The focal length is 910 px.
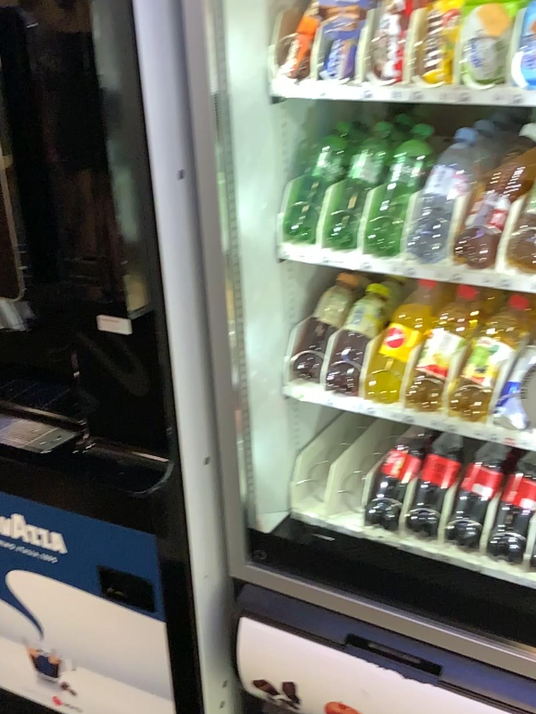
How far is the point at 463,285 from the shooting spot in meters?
1.58

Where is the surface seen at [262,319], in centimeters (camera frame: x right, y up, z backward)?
(-1, 7, -163)

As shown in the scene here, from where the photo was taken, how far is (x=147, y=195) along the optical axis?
54.5 inches

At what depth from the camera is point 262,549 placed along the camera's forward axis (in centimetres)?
166

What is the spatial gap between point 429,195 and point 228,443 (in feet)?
1.83

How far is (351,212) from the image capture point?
154cm

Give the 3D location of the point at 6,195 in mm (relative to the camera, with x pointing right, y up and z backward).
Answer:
(-393, 242, -1383)

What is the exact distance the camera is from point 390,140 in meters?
1.58

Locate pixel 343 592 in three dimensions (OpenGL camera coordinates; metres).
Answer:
(0.13, -0.41, -1.57)

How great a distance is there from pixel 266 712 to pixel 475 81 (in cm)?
122

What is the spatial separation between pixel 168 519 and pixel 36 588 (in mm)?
414

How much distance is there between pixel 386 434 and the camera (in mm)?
1916

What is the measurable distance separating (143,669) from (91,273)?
0.78 meters

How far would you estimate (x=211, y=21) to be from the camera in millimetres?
1339

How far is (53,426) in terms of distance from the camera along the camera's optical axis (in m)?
1.72

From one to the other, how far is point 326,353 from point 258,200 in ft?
1.02

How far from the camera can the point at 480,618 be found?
4.84 feet

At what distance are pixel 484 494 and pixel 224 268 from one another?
0.66 m
